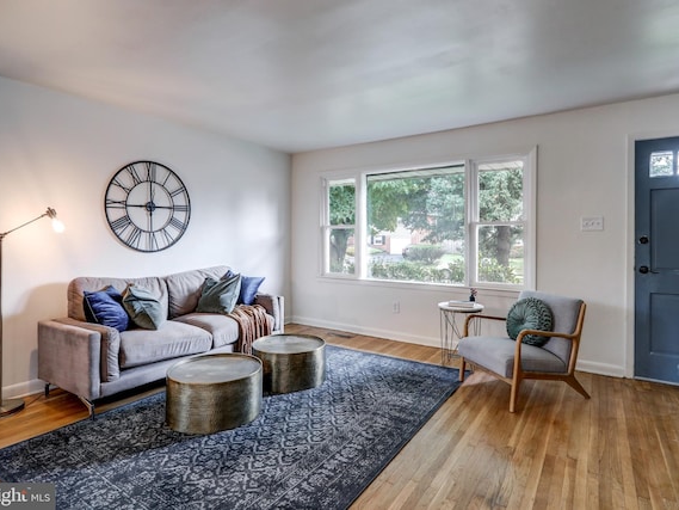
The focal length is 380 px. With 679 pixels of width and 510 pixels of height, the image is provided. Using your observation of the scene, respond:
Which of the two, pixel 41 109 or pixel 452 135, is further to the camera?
pixel 452 135

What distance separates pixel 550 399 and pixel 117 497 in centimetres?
291

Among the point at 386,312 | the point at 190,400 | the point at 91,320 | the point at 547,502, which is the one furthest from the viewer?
the point at 386,312

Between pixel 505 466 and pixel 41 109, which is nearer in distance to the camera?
pixel 505 466

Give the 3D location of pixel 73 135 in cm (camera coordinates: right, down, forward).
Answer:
(-231, -104, 342)

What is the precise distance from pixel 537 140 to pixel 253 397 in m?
3.51

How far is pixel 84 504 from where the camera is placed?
180 cm

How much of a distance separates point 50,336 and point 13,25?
6.81 ft

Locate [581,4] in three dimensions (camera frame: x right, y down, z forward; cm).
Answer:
(128, -133, 197)

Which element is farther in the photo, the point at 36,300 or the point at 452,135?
the point at 452,135

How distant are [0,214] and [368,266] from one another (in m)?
3.68

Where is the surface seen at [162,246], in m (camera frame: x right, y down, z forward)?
(-1.85, -0.09, 4.09)

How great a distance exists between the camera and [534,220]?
3.78 meters

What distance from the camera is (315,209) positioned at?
5.44 m

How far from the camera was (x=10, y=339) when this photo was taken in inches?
122

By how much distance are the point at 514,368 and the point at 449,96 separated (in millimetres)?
2292

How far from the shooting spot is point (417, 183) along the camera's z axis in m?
4.67

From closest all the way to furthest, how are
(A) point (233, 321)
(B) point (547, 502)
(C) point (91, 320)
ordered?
(B) point (547, 502), (C) point (91, 320), (A) point (233, 321)

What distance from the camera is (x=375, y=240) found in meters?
5.06

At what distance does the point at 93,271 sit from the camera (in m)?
3.58

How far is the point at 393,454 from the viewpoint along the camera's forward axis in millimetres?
2191

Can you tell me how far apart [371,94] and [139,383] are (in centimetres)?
297

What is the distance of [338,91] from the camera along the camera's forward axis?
322 cm
